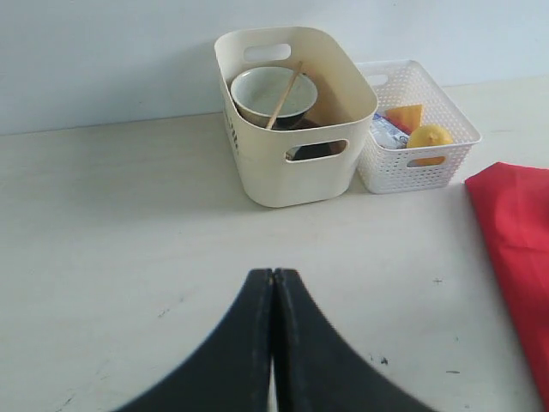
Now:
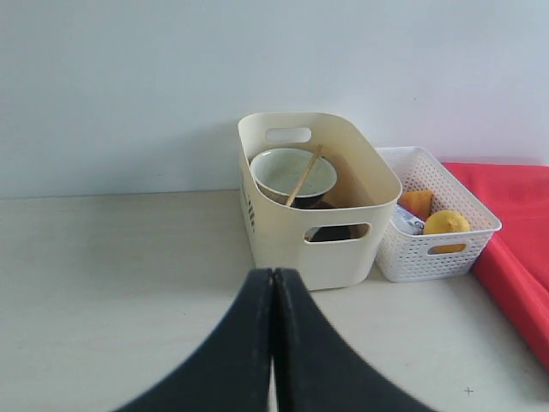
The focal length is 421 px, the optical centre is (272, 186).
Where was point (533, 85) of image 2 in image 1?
out of view
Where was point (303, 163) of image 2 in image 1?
[283, 81]
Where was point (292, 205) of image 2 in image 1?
[273, 126]
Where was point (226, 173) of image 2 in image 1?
[207, 96]
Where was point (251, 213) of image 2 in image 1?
[234, 136]
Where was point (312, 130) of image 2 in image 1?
[292, 45]
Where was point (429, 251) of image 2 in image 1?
[408, 164]
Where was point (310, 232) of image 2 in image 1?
[291, 151]
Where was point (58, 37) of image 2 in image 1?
out of view
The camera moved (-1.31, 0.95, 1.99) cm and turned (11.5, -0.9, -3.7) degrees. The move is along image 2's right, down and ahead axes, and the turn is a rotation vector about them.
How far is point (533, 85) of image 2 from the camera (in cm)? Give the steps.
Same point in image 1: out of view, so can't triangulate
Depth by eye ~ 70.4 cm
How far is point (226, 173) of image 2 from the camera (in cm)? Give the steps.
Same point in image 1: (207, 96)
Lens distortion: small
With the camera's turn undone = (207, 96) rotated by (-11.5, 0.9, 3.7) degrees = (218, 178)
Parallax in x = 218 - 226 = -8 px, too small to triangulate
Depth by eye ~ 69.3 cm
